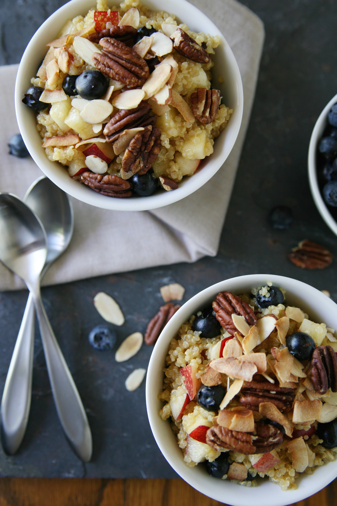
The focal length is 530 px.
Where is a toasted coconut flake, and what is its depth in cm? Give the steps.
Location: (276, 416)
Edge pixels: (260, 403), (292, 430)
Size in pixels = √((292 − 260)² + (430 − 403)²) = 42 px
Real size ≈ 2.2 cm
Depth = focal length × real size / size in pixels = 530 × 2.2 / 42 = 27.8 cm
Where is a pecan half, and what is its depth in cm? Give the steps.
Location: (121, 63)
Edge pixels: (99, 44), (146, 79)
Size in pixels = √((146 − 99)² + (79 − 44)²) = 59 px
Real size ≈ 3.1 cm
Depth = focal length × real size / size in pixels = 530 × 3.1 / 59 = 27.8 cm
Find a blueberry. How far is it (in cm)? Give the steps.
Location: (91, 84)
Edge pixels: (75, 86), (107, 83)
Size in pixels = √((107 − 75)² + (86 − 83)²) = 32 px
Real size ≈ 1.7 cm
Depth = focal length × real size / size in pixels = 530 × 1.7 / 32 = 28.2 cm
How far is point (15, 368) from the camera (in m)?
0.365
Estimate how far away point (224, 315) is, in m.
0.291
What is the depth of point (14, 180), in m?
0.378
